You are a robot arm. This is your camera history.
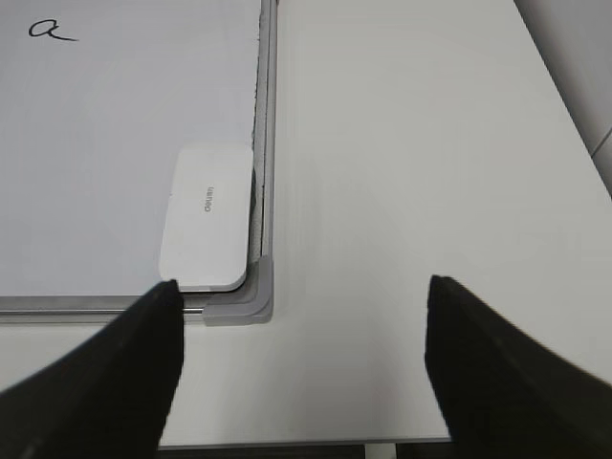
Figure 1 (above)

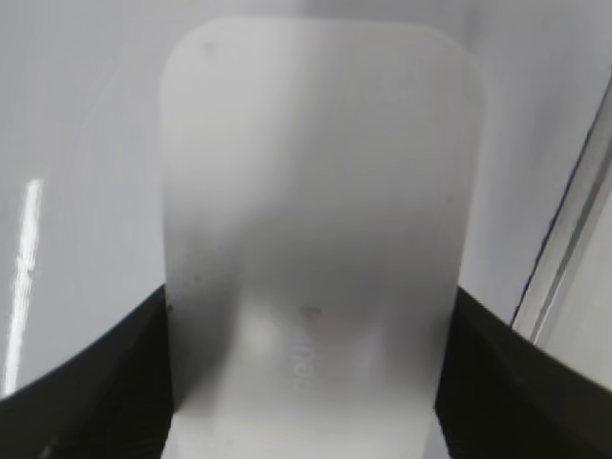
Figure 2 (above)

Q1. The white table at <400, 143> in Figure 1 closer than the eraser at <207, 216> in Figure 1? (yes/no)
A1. no

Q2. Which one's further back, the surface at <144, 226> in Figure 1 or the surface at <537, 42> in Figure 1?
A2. the surface at <537, 42> in Figure 1

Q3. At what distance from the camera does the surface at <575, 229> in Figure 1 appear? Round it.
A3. 0.38 m.

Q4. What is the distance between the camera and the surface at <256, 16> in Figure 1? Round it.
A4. It's 0.54 m away.

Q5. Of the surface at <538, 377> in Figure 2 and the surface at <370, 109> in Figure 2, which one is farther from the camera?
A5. That would be the surface at <370, 109> in Figure 2.

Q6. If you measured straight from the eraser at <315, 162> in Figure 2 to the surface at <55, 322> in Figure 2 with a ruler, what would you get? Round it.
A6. 0.23 m

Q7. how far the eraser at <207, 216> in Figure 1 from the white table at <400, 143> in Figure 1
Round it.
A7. I'd say 0.20 m.

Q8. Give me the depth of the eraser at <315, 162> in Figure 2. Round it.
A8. Depth: 0.10 m.

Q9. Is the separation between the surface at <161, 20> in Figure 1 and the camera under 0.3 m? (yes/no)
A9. no

